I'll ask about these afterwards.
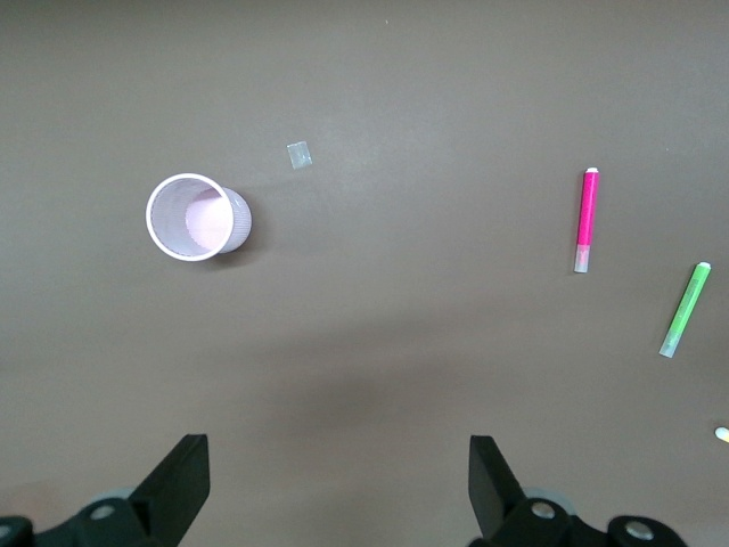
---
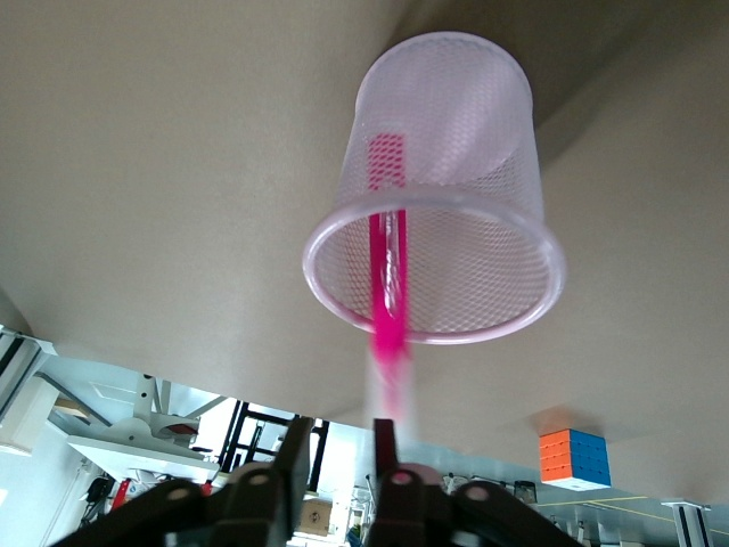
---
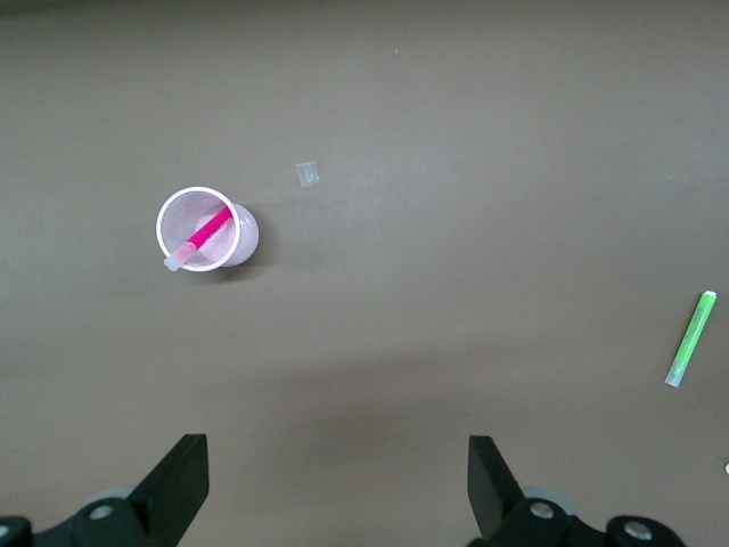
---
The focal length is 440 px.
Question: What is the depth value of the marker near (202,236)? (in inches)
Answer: 19.3 inches

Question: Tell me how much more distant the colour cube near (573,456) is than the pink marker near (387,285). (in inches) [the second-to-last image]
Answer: 15.7 inches

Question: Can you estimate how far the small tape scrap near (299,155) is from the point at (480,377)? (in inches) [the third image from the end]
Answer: 14.4 inches

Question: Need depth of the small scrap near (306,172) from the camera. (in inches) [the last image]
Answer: 21.7 inches

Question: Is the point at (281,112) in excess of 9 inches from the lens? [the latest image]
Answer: yes

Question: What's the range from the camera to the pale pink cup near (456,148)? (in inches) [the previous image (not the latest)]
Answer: 5.2 inches

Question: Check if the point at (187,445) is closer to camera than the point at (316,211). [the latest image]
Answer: yes

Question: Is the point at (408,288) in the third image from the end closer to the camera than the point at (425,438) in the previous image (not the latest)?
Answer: yes

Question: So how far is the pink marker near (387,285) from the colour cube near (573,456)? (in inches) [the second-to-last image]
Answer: 20.7 inches

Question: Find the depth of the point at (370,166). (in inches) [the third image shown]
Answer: 21.7 inches

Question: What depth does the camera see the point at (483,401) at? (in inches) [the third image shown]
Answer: 22.6 inches

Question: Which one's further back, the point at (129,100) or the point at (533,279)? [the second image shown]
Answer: the point at (129,100)

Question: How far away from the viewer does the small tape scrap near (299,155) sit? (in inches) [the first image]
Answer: 21.1 inches

